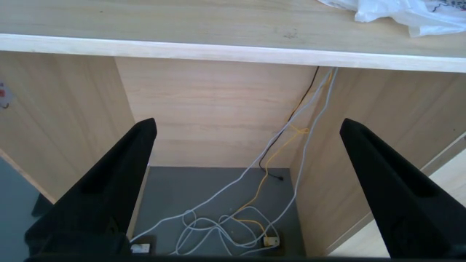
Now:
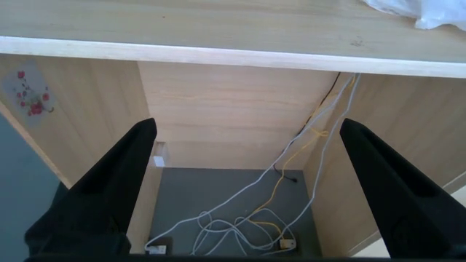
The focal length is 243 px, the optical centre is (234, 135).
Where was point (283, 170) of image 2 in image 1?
[267, 168]
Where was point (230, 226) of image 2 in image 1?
[214, 224]
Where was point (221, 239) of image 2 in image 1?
[205, 237]
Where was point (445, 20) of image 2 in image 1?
[379, 12]
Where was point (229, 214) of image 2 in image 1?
[214, 212]
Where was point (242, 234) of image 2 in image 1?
[225, 232]
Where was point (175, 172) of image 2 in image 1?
[160, 171]
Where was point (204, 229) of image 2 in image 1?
[189, 227]
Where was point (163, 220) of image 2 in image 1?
[147, 218]
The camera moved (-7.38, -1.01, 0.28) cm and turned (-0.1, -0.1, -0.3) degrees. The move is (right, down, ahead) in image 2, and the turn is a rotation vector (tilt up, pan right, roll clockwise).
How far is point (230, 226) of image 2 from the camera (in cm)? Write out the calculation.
Match in image 1: (214, 224)
Lens distortion: small
Corrected for the turn = (214, 224) rotated by (0.1, 0.1, 0.3) degrees = (214, 223)
Shift in x = 214 - 230 = -16 px
Pixels from centre = 214 - 234 = -20 px
Depth = (focal length * move right - pixels from centre * move ahead) / shift = (243 * (-7.38) - (-20) * 0.28) / (-16) = (-1793.34 - (-5.6)) / (-16) = -1787.74 / (-16) = 111.7 cm
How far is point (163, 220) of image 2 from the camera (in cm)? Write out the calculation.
Match in image 1: (147, 218)
Lens distortion: small
Corrected for the turn = (147, 218) rotated by (0.1, 0.1, 0.3) degrees = (147, 217)
Shift in x = 147 - 163 = -16 px
Pixels from centre = 147 - 234 = -87 px
Depth = (focal length * move right - pixels from centre * move ahead) / shift = (243 * (-7.38) - (-87) * 0.28) / (-16) = (-1793.34 - (-24.36)) / (-16) = -1768.98 / (-16) = 110.6 cm
